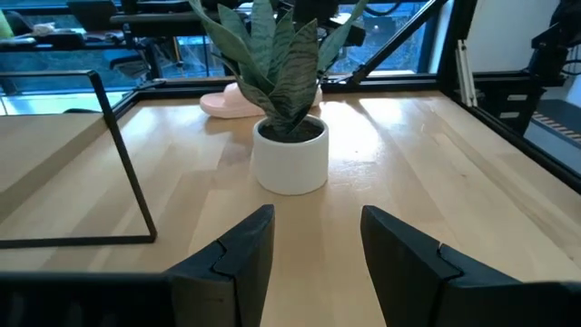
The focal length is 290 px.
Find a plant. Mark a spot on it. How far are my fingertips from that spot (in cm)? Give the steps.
Where the fingertips would meet: pixel (320, 218), depth: about 11.0 cm
Plant: pixel (273, 62), depth: about 31.4 cm
Forward = object depth - fingertip depth = 31.4 - 11.0 = 20.4 cm
Right of the fingertips: about -3.1 cm
Down from the fingertips: about -13.1 cm
Straight-line distance = sqrt(forward^2 + right^2 + down^2) = sqrt(20.4^2 + (-3.1)^2 + (-13.1)^2) = 24.4 cm
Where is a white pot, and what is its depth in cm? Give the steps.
Location: (289, 163)
Edges: (252, 155), (328, 155)
Apparent span = 328 - 252 = 76 px
Physical span: about 9.8 cm
Depth = focal length * physical span / apparent span = 290 * 9.8 / 76 = 37.4 cm
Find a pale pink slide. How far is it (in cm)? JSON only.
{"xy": [224, 104], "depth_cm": 57.7}
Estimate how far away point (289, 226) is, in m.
0.334
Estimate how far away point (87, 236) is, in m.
0.323
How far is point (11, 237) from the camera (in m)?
0.324
